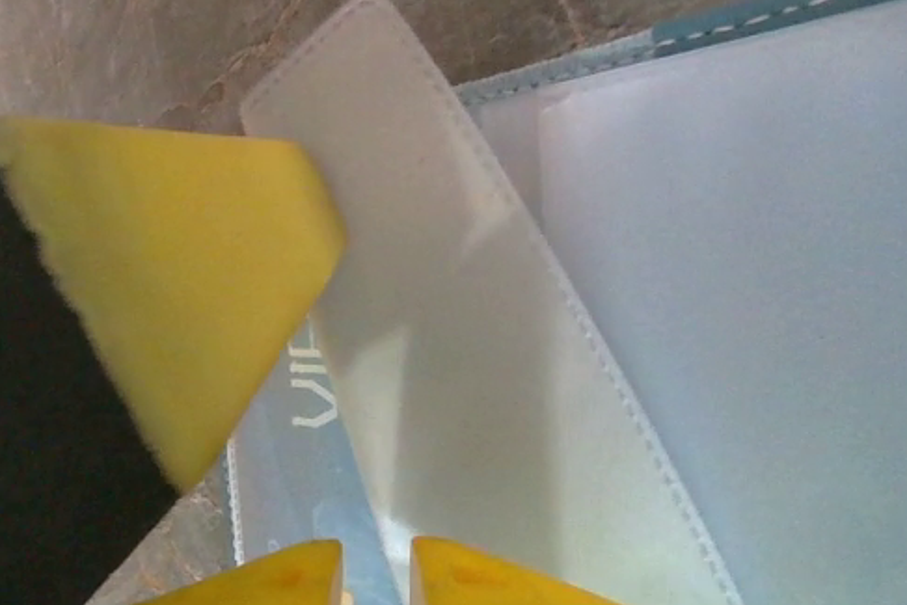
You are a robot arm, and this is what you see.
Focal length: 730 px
Moving the pale lettered card near (304, 417) the greatest distance sideways to touch a side border, which border, left or right, would it touch?
Answer:
Right
Would you need to add to the pale lettered card near (304, 417)'s x-coordinate to reach the centre's x?
Answer:
Yes
